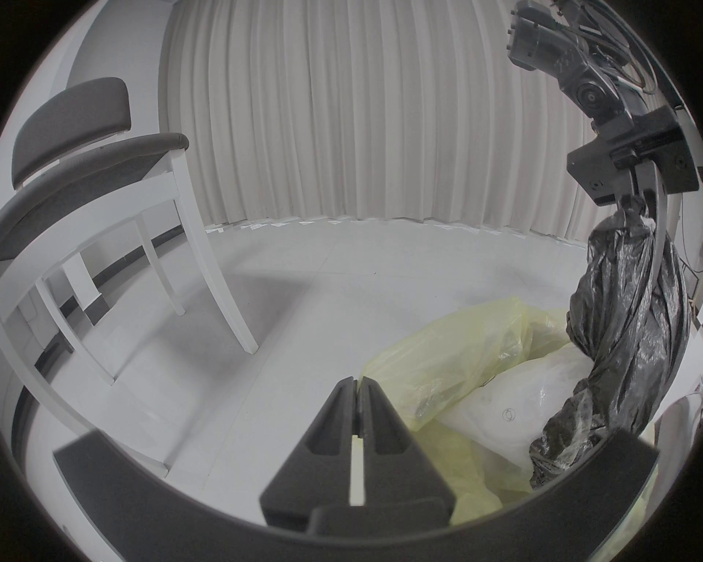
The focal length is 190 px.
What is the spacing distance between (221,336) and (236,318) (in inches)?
6.69

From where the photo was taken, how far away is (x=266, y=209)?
1.305 metres

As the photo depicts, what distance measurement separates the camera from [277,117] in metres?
0.946

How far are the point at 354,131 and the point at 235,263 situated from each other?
3.205ft

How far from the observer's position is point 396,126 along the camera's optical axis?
34.50 inches

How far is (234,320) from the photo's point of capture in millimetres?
336

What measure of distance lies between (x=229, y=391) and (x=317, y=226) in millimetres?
1030

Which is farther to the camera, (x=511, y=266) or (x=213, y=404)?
(x=511, y=266)

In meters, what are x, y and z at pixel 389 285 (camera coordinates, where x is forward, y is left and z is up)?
(0.595, -0.122, -0.013)

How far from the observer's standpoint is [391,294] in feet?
1.828

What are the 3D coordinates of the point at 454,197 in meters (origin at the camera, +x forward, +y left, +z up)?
(0.998, -0.624, 0.508)

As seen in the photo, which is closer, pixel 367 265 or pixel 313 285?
pixel 313 285

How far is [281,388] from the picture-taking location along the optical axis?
32.8cm

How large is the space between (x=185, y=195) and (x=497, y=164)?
136.3cm

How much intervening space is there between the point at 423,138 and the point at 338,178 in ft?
1.879

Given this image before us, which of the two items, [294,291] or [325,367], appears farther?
[294,291]

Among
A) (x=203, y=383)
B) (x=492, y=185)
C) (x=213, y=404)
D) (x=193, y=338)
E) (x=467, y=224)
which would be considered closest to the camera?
(x=213, y=404)

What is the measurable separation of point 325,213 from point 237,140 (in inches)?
34.21

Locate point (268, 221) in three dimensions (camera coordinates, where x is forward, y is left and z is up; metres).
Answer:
(1.352, 0.639, 0.463)

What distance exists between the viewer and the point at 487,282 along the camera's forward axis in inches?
22.96

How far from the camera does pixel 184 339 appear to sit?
418 mm

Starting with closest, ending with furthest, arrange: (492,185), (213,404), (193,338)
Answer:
(213,404) < (193,338) < (492,185)

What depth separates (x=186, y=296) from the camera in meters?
0.592
